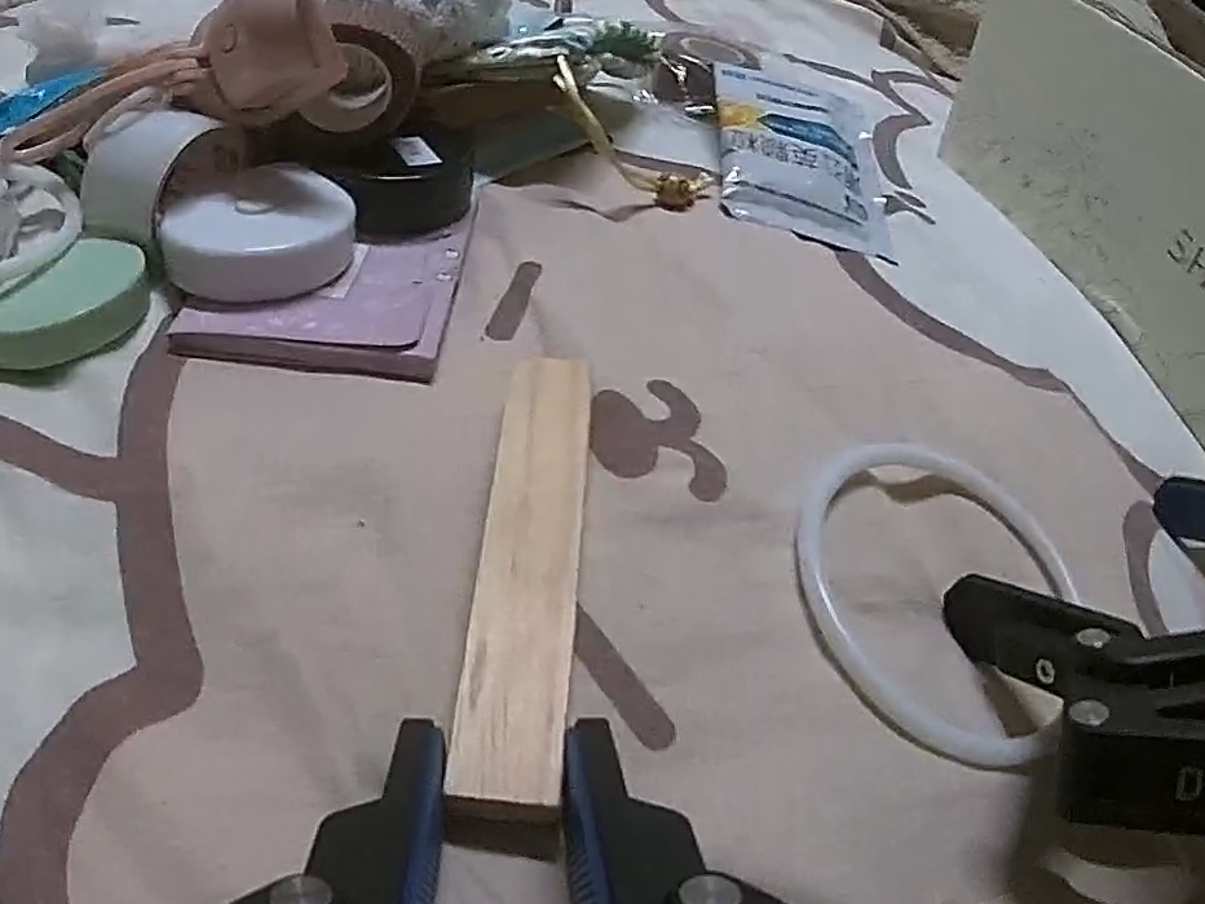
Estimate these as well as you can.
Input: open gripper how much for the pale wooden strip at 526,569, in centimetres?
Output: 1.8 centimetres
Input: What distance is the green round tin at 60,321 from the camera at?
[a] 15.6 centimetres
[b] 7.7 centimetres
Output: a
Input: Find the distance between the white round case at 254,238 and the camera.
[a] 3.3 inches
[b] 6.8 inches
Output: b
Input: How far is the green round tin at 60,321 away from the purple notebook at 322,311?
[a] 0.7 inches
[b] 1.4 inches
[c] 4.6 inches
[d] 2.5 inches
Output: d
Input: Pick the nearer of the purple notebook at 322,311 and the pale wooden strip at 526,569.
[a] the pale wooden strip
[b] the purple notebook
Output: a
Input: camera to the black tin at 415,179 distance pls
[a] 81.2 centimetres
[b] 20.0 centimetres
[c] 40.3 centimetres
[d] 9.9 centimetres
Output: b
